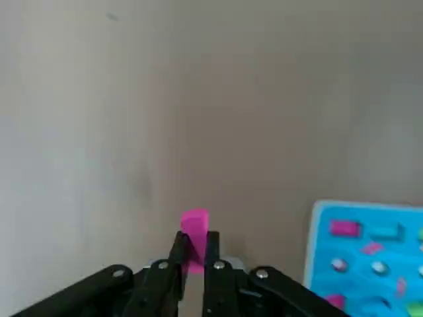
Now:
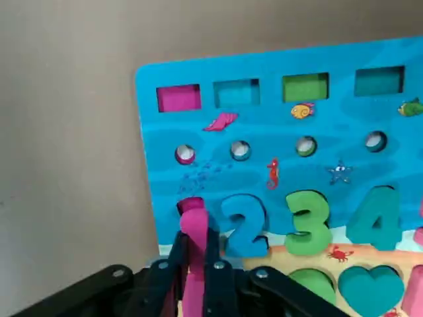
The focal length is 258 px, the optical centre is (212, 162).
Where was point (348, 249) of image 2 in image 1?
out of view
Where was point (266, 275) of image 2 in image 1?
on the gripper
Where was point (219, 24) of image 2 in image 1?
[375, 182]
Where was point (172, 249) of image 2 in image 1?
on the gripper
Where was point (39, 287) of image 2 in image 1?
out of view
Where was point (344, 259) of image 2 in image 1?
out of view
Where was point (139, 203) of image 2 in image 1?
hidden
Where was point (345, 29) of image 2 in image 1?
out of view
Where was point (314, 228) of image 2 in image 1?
out of view
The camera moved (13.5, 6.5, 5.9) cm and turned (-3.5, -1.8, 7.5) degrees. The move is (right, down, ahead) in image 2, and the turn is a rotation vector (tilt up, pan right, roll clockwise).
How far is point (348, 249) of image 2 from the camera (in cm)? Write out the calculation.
In image 1: out of view, so can't triangulate
Depth by eye ≈ 16.8 cm
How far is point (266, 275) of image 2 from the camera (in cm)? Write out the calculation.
In image 1: it moves with the camera, so can't triangulate
Depth by eye ≈ 10.0 cm
